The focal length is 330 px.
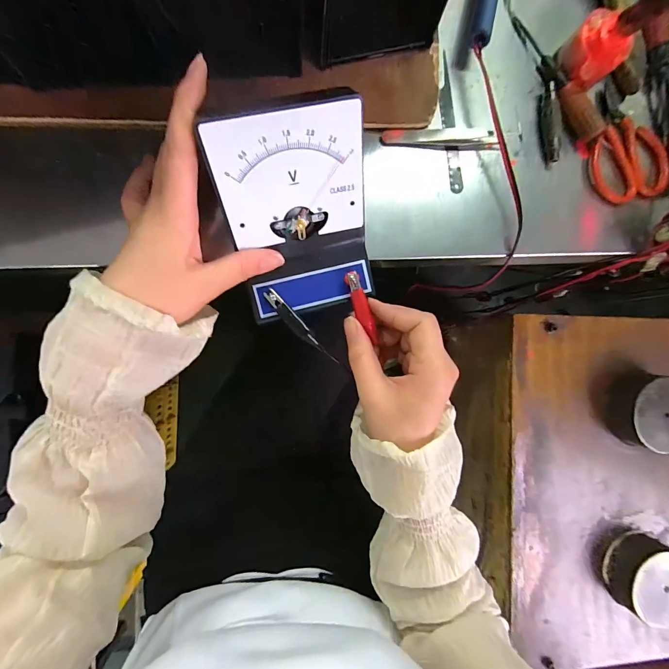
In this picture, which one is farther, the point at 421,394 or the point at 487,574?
the point at 487,574

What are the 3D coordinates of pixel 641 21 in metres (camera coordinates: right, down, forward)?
(0.226, -0.231, 0.246)

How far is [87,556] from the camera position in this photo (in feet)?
0.748

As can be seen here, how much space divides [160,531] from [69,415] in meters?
0.304

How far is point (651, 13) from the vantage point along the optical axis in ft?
0.782

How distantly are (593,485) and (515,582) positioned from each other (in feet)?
0.521

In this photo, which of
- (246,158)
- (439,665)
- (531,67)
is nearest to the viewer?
(246,158)

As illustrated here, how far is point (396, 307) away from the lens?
0.809 feet

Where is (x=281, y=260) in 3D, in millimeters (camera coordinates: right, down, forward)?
(-38, -54, 241)

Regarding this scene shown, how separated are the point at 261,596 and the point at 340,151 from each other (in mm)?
373

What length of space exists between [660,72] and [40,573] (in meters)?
0.659

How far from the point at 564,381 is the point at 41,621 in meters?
0.550

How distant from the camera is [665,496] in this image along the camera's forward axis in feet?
1.488

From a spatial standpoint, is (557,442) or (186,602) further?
(557,442)

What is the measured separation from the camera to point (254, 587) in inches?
12.49

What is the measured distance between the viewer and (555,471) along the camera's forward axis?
42.9 cm

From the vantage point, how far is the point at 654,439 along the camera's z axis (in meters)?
0.403

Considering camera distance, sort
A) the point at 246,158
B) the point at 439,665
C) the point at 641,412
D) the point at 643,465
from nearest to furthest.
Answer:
the point at 246,158 < the point at 439,665 < the point at 641,412 < the point at 643,465

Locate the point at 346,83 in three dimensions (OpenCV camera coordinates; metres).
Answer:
(0.010, -0.206, 0.273)

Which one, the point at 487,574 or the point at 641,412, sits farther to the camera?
the point at 487,574

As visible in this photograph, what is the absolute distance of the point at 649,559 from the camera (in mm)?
406

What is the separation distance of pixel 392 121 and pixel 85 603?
43.0cm

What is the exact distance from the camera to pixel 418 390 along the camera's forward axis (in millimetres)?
233
